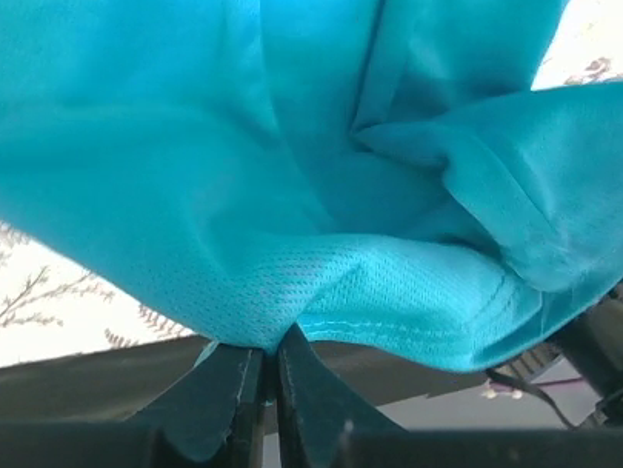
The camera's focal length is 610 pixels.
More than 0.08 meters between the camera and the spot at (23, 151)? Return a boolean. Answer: true
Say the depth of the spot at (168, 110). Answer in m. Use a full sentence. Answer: Seen from the camera, the spot at (168, 110) lies at a depth of 0.193 meters.
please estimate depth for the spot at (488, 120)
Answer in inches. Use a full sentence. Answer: Relative to the camera, the spot at (488, 120) sits at a depth of 7.3 inches.
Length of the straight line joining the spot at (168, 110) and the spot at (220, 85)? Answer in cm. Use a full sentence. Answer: A string stretched from the spot at (168, 110) to the spot at (220, 85) would measure 1.9 centimeters.
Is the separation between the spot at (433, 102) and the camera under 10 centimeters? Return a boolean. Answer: false
